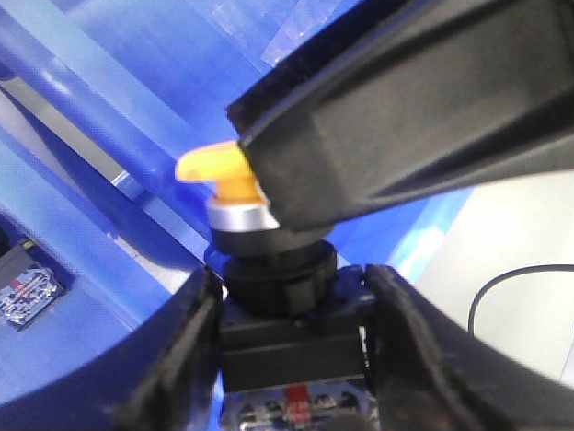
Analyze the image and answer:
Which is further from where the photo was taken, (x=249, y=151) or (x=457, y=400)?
(x=249, y=151)

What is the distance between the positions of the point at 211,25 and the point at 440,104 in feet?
1.165

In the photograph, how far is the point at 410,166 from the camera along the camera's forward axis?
9.2 centimetres

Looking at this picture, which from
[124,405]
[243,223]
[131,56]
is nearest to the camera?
[124,405]

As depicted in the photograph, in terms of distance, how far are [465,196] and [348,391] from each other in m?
0.133

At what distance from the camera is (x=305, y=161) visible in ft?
0.312

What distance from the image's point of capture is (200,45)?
389 millimetres

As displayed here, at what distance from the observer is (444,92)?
0.280 ft

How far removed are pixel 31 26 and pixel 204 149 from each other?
0.111 m

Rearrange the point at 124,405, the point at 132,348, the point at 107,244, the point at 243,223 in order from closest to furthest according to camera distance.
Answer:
the point at 124,405
the point at 132,348
the point at 243,223
the point at 107,244

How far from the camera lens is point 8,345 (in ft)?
0.929

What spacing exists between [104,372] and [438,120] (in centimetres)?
7.7

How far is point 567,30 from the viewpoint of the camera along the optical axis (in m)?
0.078

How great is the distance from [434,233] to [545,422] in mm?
150

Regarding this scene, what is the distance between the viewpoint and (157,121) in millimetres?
182

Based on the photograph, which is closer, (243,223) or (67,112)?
(243,223)

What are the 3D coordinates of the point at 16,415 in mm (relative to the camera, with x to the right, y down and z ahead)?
(-38, 28, 66)

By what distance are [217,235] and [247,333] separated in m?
0.027

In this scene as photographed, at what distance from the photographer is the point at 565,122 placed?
0.082 m

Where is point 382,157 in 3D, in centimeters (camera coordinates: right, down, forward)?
(1.9, -1.2, 9.2)

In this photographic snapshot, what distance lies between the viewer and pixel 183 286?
12.3 cm

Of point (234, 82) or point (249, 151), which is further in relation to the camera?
point (234, 82)

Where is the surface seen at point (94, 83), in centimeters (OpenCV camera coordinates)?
(-7.6, -5.2, 17.8)
